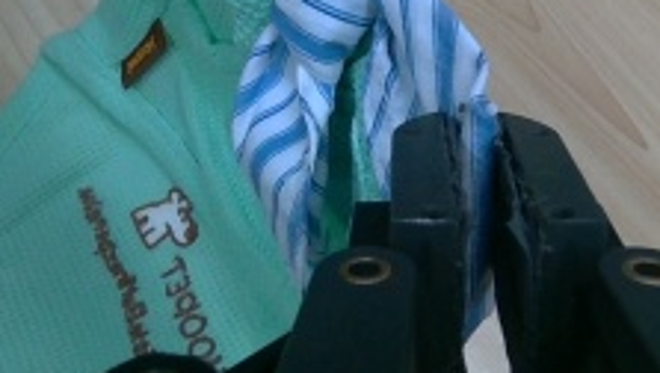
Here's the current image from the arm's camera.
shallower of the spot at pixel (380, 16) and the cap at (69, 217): spot at pixel (380, 16)
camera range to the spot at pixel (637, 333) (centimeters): 6
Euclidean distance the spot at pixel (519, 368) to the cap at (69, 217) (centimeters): 21
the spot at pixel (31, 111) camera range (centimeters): 27
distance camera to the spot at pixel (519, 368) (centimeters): 8
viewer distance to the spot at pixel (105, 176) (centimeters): 25
